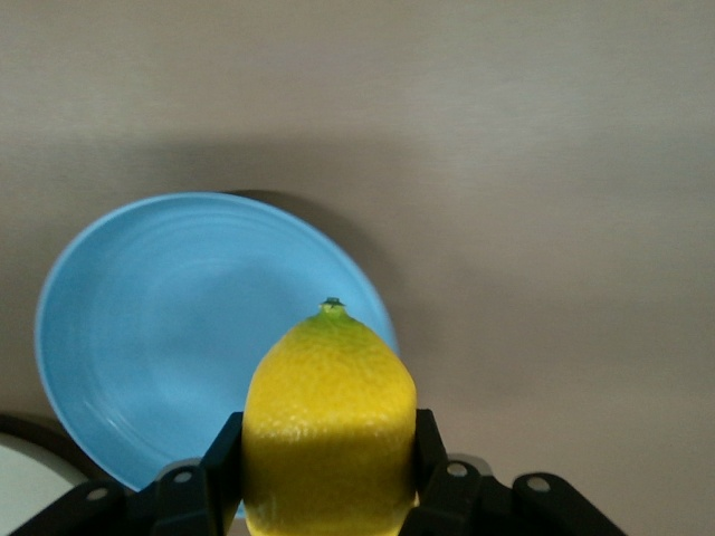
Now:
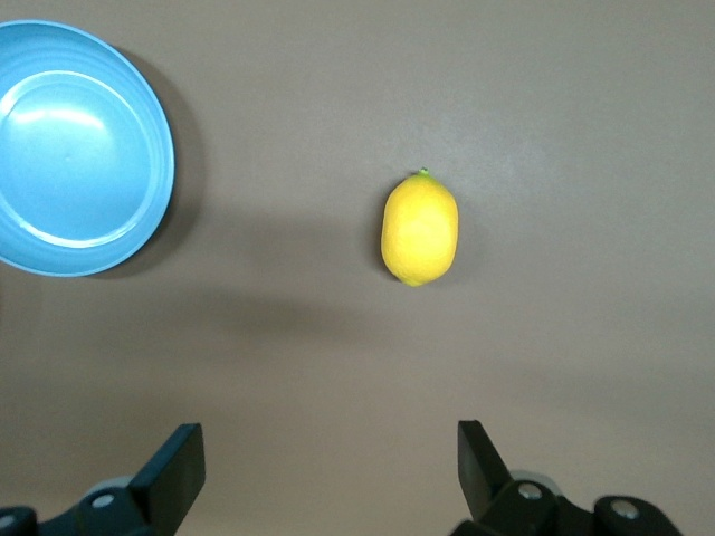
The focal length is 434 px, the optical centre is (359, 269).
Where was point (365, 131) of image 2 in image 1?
[661, 245]
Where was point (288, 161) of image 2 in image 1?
[544, 306]
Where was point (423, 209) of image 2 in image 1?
out of view
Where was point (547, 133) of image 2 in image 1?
out of view
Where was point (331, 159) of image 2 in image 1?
[608, 293]
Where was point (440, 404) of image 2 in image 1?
out of view
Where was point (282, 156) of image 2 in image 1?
[533, 302]
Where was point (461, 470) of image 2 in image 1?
on the gripper
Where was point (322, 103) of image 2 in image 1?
[592, 216]
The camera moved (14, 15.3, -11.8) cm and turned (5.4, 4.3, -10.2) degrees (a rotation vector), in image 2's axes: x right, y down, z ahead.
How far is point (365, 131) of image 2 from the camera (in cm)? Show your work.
Match in image 1: (661, 245)
Lens distortion: small
Without the rotation = (661, 245) rotated by (-5.4, -4.3, 10.2) degrees = (612, 335)
Parallax in x = 612 - 365 = 247 px
Pixels from centre = 612 - 359 = 253 px
Depth = (focal length × move right - pixels from centre × move ahead) / parallax = (434 × 14 - 253 × (-11.8)) / 247 = (6076 - (-2985.4)) / 247 = 9061.4 / 247 = 36.7 cm
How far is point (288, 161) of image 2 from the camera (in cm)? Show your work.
Match in image 1: (544, 306)
Lens distortion: small
Without the rotation = (544, 306) rotated by (-5.4, -4.3, 10.2) degrees = (497, 375)
Parallax in y = 375 - 161 = 214 px
Pixels from centre = 375 - 269 = 106 px
Depth = (focal length × move down - pixels from centre × move ahead) / parallax = (434 × 15.3 - 106 × (-11.8)) / 214 = (6640.2 - (-1250.8)) / 214 = 7891 / 214 = 36.9 cm
